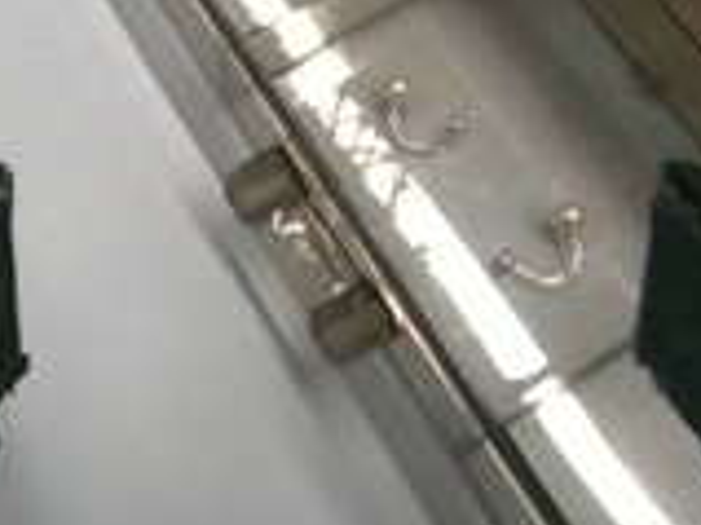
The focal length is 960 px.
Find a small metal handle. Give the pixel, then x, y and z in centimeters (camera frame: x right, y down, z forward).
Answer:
(310, 253), at (-0.7, -0.2, 15.1)

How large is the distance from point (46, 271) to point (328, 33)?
66mm

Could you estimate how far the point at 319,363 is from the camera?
0.517ft

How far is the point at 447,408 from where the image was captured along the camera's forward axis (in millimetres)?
153

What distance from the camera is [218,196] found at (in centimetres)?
16.4

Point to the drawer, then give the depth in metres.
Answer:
(465,191), 0.168 metres

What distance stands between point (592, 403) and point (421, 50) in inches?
2.68

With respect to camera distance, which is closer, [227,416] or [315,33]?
[227,416]

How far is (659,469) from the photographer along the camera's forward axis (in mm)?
158

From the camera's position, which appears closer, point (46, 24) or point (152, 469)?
point (152, 469)

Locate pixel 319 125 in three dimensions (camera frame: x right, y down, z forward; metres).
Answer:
(-0.006, -0.024, 0.170)

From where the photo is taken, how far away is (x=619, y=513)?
155mm

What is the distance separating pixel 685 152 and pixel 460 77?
0.135 ft

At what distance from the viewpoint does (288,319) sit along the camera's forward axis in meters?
0.16

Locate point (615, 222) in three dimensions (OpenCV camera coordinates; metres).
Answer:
(0.044, -0.007, 0.169)

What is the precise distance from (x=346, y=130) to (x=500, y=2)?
40 mm

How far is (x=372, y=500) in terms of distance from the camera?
15.2 cm

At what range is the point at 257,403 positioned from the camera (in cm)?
15.5
